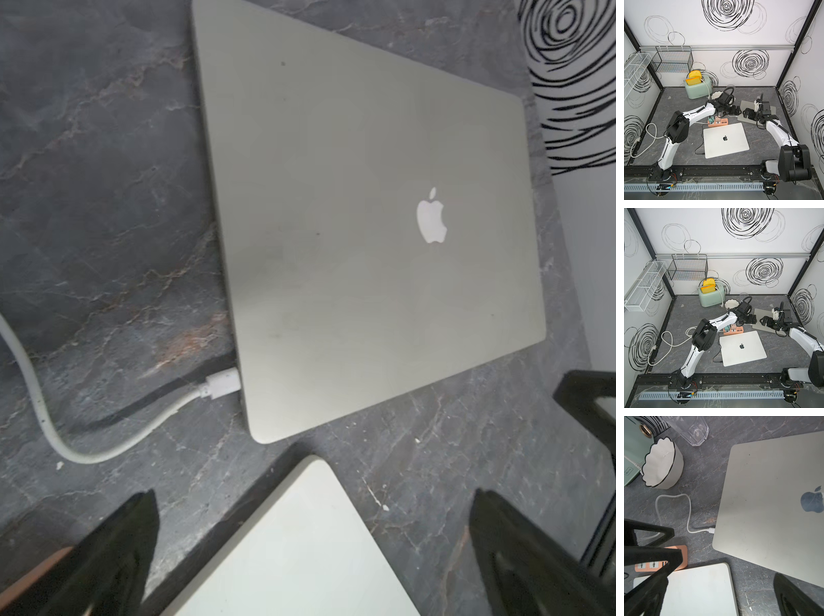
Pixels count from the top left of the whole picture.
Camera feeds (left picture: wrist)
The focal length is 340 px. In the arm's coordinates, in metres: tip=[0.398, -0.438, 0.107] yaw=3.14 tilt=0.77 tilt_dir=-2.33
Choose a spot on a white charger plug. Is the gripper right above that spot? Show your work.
White charger plug: pixel (222, 382)
Spot straight below the gripper: (207, 430)
Offset right in the image ~ 0.004 m
Offset up in the image ~ 0.023 m
Image right, in the arm's axes = (cos(yaw), sin(yaw)) = (cos(3.14), sin(3.14)) = (-1.000, 0.002)
Image up, in the arm's axes = (-sin(yaw), cos(yaw)) = (-0.002, -1.000)
Move = offset right * image right + offset up * image up = 0.004 * (-1.000, 0.002) + 0.023 * (-0.002, -1.000) = (-0.004, -0.023) m
Goal = tip + move = (0.398, -0.438) + (-0.004, -0.023) = (0.394, -0.461) m
Length of the move = sqrt((-0.004)**2 + (-0.023)**2) = 0.023 m
Lined up (within 0.02 m)? 0.023 >= 0.02, so no
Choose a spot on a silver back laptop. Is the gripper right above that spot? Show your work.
Silver back laptop: pixel (355, 224)
Spot straight below the gripper: (207, 430)
Offset right in the image ~ 0.084 m
Offset up in the image ~ 0.107 m
Image right, in the arm's axes = (cos(yaw), sin(yaw)) = (cos(3.14), sin(3.14)) = (-1.000, 0.002)
Image up, in the arm's axes = (-sin(yaw), cos(yaw)) = (-0.002, -1.000)
Move = offset right * image right + offset up * image up = 0.084 * (-1.000, 0.002) + 0.107 * (-0.002, -1.000) = (-0.084, -0.107) m
Goal = tip + move = (0.398, -0.438) + (-0.084, -0.107) = (0.314, -0.545) m
Length of the move = sqrt((-0.084)**2 + (-0.107)**2) = 0.136 m
Lined up (within 0.02 m)? 0.136 >= 0.02, so no
